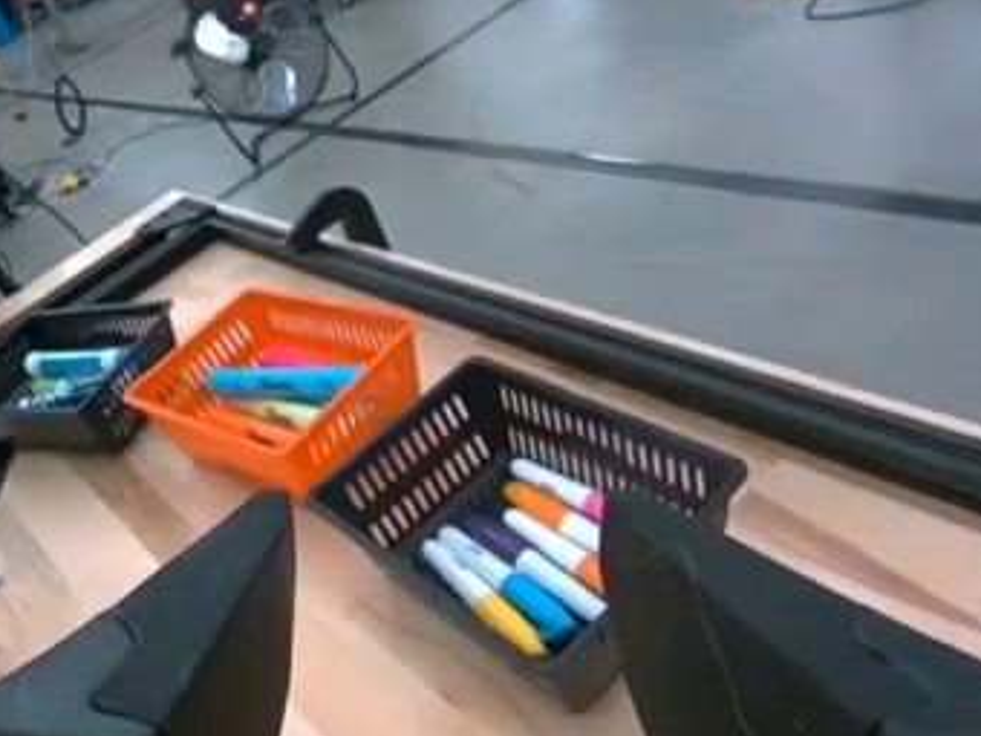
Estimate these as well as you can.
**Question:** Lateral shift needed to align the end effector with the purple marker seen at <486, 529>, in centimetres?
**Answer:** right 4.7 centimetres

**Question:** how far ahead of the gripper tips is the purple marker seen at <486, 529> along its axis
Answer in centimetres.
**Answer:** approximately 27.5 centimetres

